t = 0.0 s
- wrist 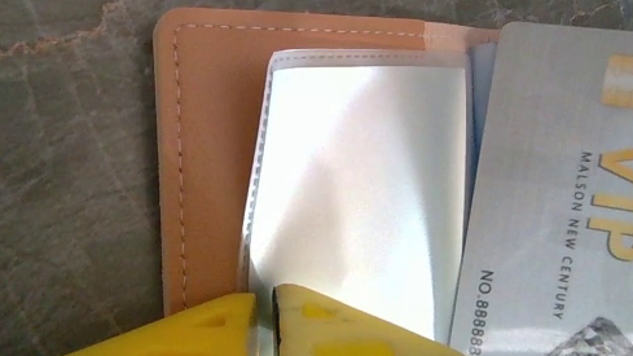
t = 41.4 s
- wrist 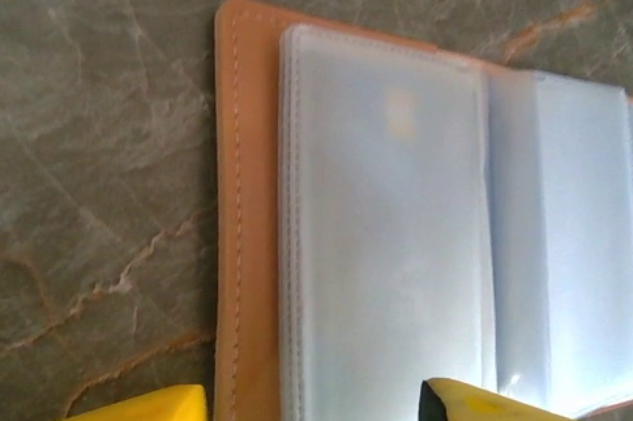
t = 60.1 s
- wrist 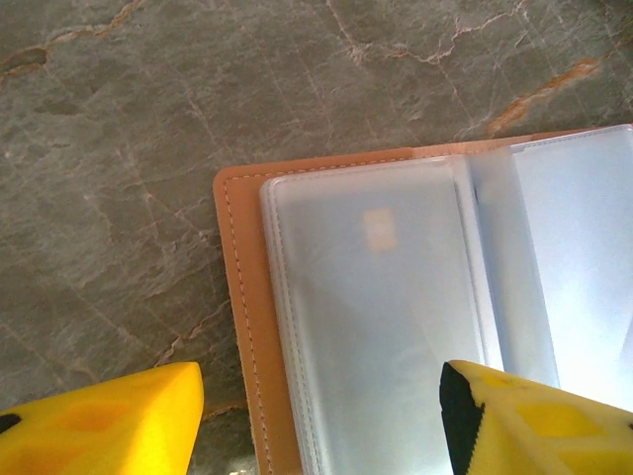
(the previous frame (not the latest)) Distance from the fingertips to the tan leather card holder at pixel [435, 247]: 4.7 cm.
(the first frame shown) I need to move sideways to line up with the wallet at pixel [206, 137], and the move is 1.1 cm left.
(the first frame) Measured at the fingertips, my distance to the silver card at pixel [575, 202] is 7.4 cm.
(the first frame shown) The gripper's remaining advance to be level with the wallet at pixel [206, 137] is 1.3 cm.
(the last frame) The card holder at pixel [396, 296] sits 10.4 cm from the camera.
